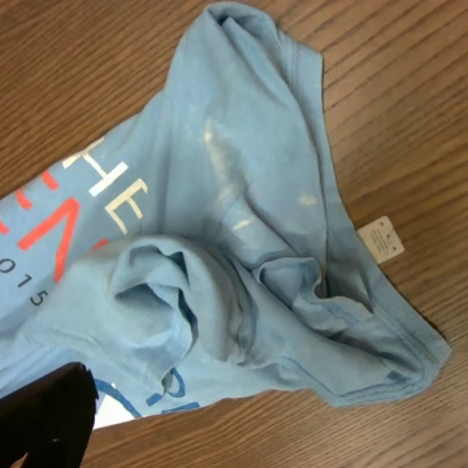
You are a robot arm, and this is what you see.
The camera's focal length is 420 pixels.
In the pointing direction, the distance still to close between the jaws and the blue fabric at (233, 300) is 13 cm.
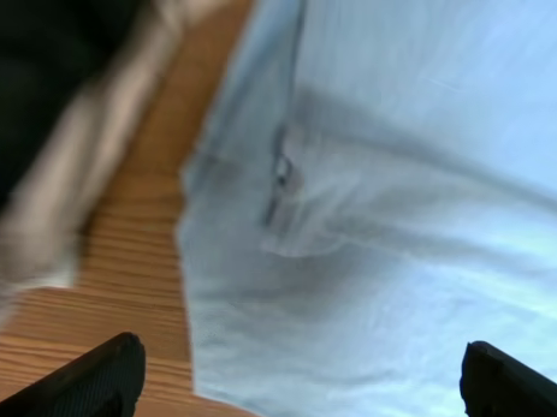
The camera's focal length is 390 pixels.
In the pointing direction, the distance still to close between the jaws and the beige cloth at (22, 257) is 6 cm.
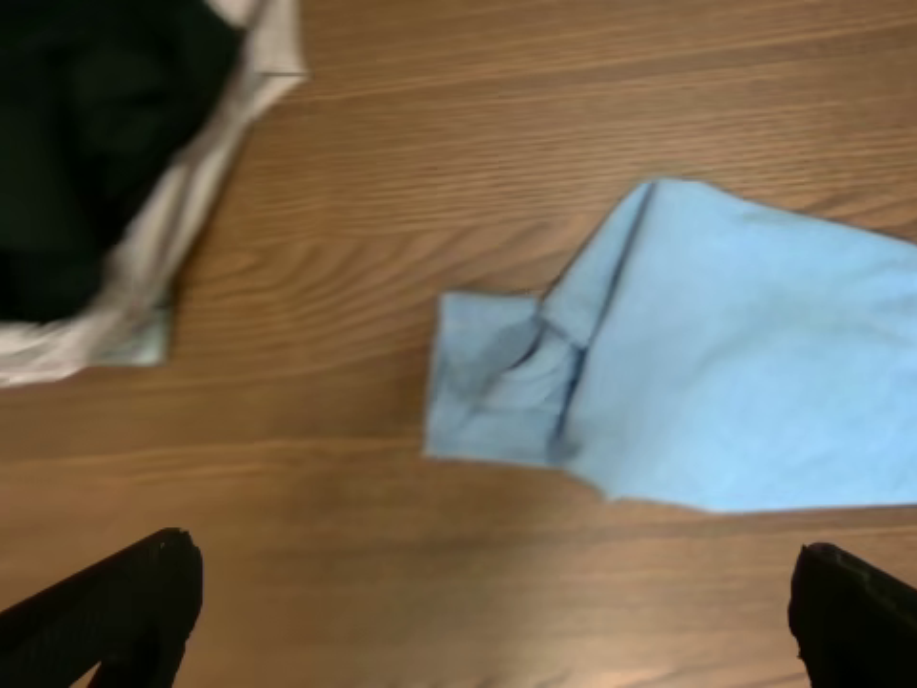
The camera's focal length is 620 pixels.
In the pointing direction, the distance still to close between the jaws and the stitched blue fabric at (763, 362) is 26 cm.
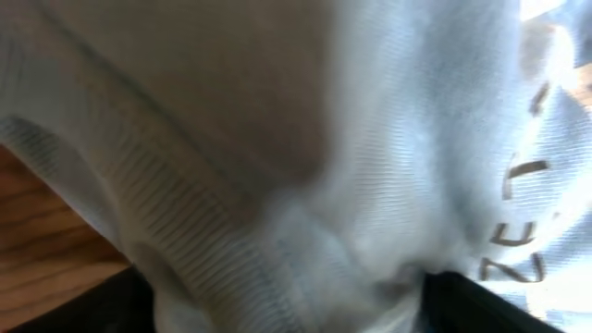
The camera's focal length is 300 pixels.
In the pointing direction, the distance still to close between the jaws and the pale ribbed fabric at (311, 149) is 1 cm.
